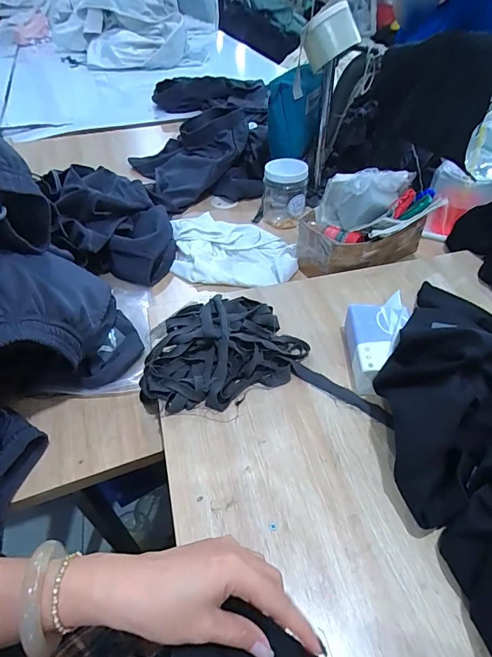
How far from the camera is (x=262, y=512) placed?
16.27 inches

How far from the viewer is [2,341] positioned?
1.356 ft

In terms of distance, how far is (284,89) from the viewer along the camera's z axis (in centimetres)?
77.3

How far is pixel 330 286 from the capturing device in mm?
658

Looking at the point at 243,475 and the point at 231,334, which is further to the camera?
the point at 231,334

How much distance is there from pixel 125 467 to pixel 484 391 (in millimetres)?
442

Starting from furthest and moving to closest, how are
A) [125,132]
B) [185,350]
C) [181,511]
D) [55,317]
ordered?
[125,132]
[185,350]
[55,317]
[181,511]

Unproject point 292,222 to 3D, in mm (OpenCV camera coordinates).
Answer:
(102, -235, 862)

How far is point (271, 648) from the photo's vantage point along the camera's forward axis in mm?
288

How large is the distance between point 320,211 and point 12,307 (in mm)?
551

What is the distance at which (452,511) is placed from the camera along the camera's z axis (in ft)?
1.213

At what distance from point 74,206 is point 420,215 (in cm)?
62.3

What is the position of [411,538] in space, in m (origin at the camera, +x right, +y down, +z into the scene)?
(0.168, 0.213, 0.396)

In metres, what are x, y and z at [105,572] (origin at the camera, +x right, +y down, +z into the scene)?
(-0.097, 0.170, 0.270)

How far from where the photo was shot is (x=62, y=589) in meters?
0.255

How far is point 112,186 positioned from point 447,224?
700 mm

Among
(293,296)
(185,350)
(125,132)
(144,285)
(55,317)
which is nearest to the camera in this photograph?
(55,317)

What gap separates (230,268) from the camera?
0.757m

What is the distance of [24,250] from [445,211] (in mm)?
773

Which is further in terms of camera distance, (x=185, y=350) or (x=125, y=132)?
(x=125, y=132)

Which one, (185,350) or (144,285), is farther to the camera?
(144,285)

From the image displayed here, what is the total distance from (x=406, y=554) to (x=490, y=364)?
23.4 centimetres

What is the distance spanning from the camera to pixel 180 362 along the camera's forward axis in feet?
1.706
